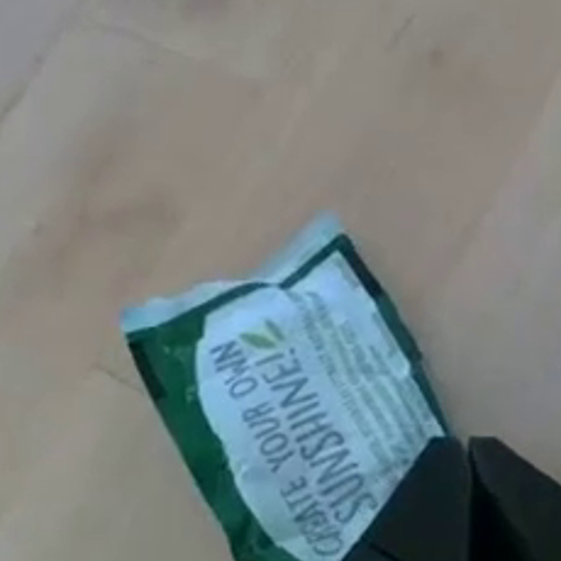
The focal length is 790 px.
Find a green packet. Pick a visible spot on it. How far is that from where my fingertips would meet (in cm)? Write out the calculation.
Where the fingertips would meet: at (457, 464), depth ~ 11.0 cm
Green packet: at (276, 357), depth ~ 11.1 cm
Forward = object depth - fingertip depth = 11.1 - 11.0 = 0.1 cm
Right of the fingertips ~ -2.5 cm
Down from the fingertips ~ -1.5 cm
Total distance = sqrt(forward**2 + right**2 + down**2) = sqrt(0.1**2 + (-2.5)**2 + (-1.5)**2) = 2.9 cm
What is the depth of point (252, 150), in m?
0.128
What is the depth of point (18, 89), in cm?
14.2
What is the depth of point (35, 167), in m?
0.137
